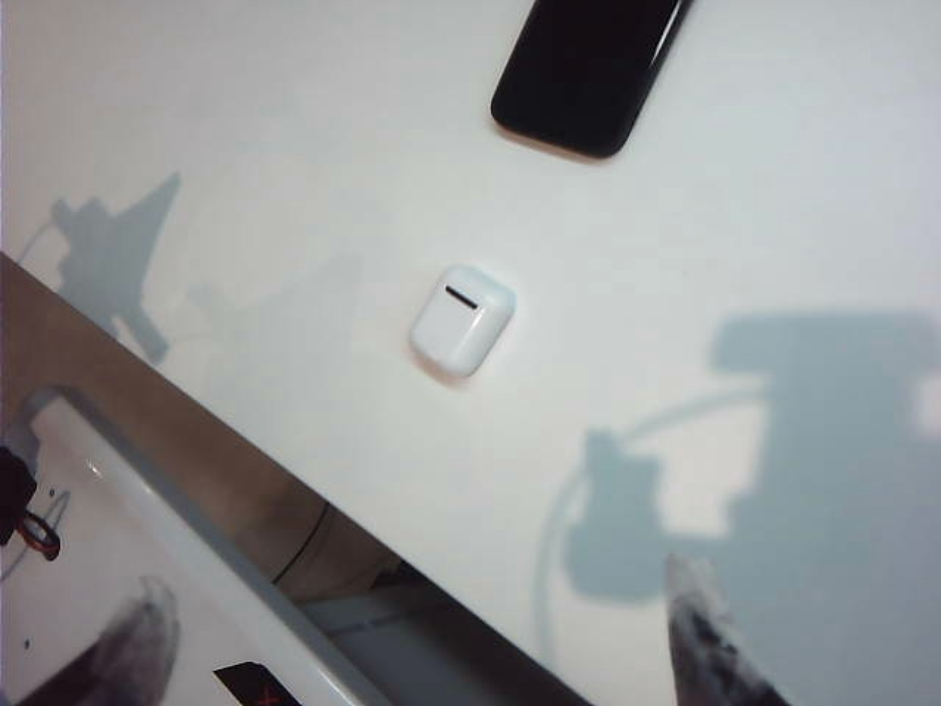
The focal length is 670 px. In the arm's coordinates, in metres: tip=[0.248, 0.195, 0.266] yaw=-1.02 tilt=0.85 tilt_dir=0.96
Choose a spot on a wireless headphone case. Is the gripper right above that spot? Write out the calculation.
Wireless headphone case: pixel (460, 316)
Going straight down, the gripper lands at: (677, 534)
Offset right in the picture ≈ -0.100 m
Offset up in the picture ≈ 0.106 m
Picture right, in the arm's axes = (cos(yaw), sin(yaw)) = (cos(-1.02), sin(-1.02)) = (0.523, -0.852)
Picture up, in the arm's axes = (-sin(yaw), cos(yaw)) = (0.852, 0.523)
Move = offset right * picture right + offset up * picture up = -0.100 * (0.523, -0.852) + 0.106 * (0.852, 0.523) = (0.038, 0.141) m
Target = tip + move = (0.248, 0.195) + (0.038, 0.141) = (0.286, 0.336) m
Distance to move = sqrt(0.038^2 + 0.141^2) = 0.146 m
Lined up (within 0.02 m)? 0.146 >= 0.02, so no
